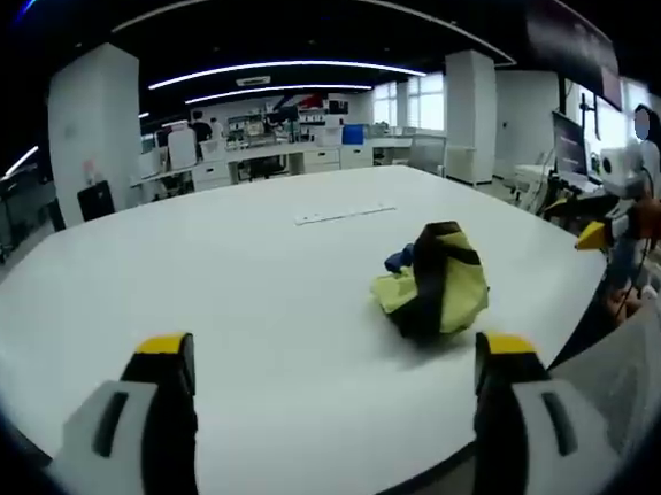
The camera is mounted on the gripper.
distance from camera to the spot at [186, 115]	434 centimetres
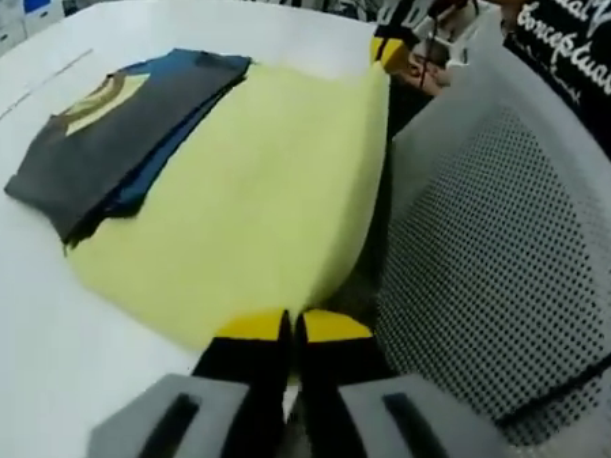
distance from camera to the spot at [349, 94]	34 centimetres
